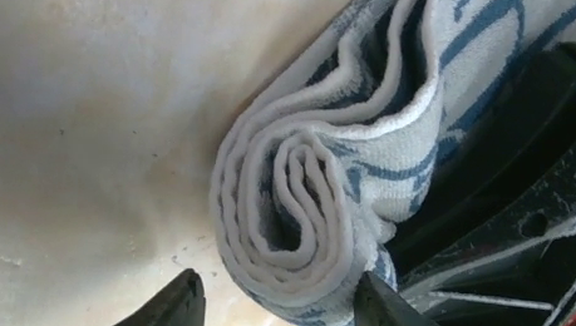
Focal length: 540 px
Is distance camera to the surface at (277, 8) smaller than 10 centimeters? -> No
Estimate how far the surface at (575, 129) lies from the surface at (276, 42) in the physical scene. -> ~10.9 centimeters
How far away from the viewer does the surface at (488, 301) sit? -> ~19.4 centimeters
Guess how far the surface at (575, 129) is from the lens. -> ~18.4 centimeters
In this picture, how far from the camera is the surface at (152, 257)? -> ~15.3 centimeters
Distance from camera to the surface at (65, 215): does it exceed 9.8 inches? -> No
